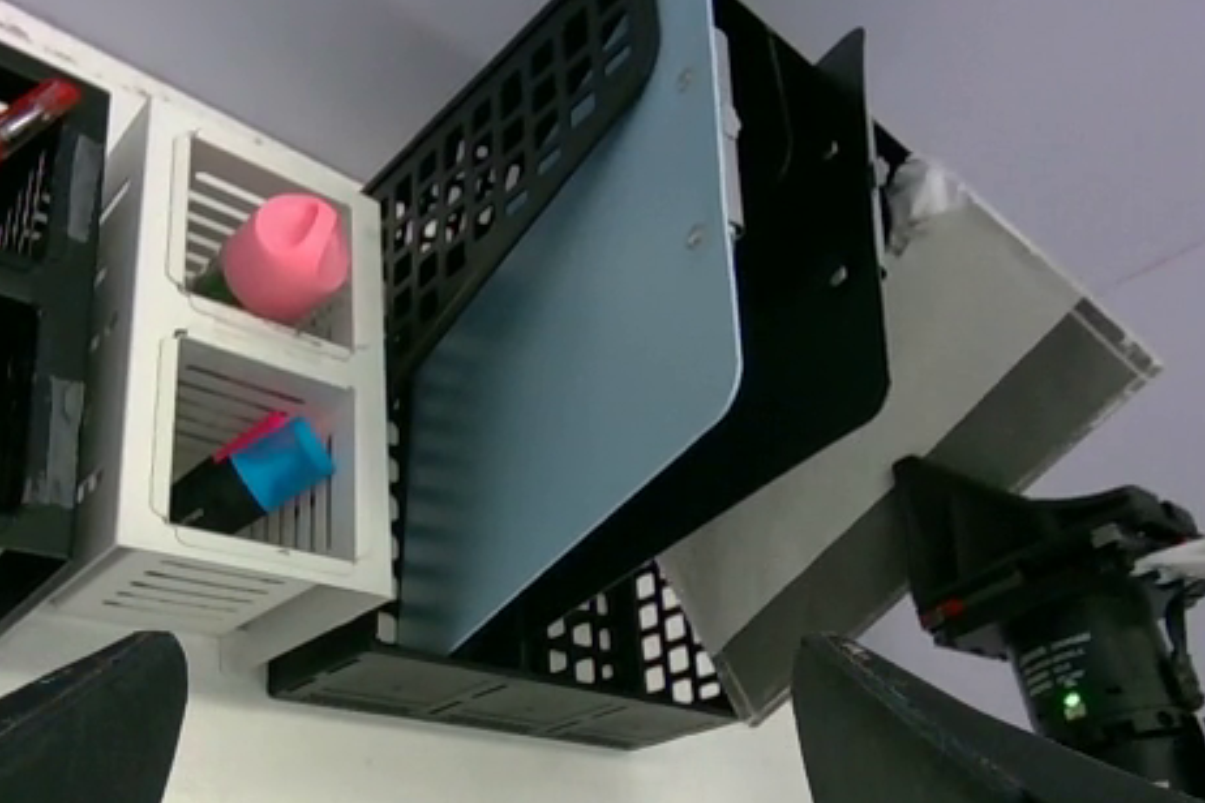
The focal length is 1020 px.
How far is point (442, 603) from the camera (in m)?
0.44
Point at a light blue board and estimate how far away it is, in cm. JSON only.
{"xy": [585, 368], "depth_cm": 38.1}
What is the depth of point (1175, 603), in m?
0.38
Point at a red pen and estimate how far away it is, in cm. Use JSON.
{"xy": [53, 97], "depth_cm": 35.1}
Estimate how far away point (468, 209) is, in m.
0.44
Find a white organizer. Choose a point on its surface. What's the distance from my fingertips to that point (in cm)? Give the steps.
Where the fingertips would meet: at (486, 652), depth ≈ 14.9 cm
White organizer: at (186, 368), depth ≈ 38.0 cm
Forward = object depth - fingertip depth = 38.0 - 14.9 = 23.1 cm
Right of the fingertips ≈ -12.1 cm
Down from the fingertips ≈ -8.0 cm
Total distance = √(forward² + right² + down²) = √(23.1² + (-12.1)² + (-8.0)²) = 27.3 cm
